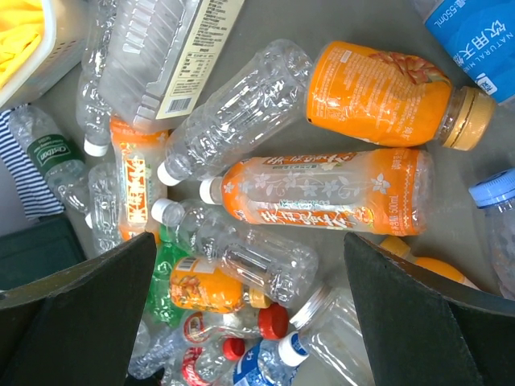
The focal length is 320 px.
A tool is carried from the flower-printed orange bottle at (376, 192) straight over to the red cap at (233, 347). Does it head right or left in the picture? Left
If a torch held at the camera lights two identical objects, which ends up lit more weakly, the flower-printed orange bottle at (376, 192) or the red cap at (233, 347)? The red cap
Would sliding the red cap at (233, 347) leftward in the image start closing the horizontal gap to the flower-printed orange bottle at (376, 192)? No
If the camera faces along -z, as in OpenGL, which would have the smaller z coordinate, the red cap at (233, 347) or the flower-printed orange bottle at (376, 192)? The red cap
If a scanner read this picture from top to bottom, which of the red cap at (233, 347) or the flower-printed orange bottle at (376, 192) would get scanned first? The flower-printed orange bottle
